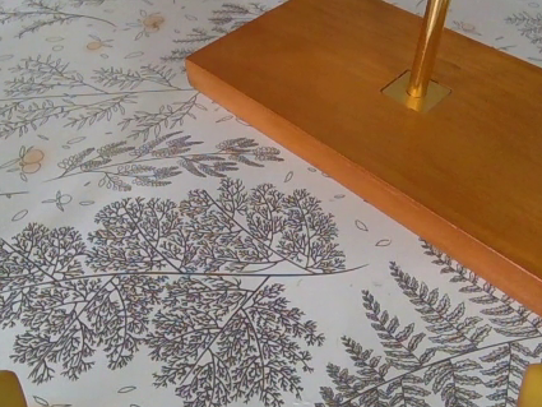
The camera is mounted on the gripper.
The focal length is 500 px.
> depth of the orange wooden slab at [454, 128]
227 mm
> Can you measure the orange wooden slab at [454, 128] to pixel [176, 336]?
151 mm
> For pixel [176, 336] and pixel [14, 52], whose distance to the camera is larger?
pixel [14, 52]
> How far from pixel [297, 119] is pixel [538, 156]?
107 mm
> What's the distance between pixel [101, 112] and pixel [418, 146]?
164 mm
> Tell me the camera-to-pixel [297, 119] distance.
232 mm
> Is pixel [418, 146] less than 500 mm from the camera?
yes
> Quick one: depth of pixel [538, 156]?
215 mm
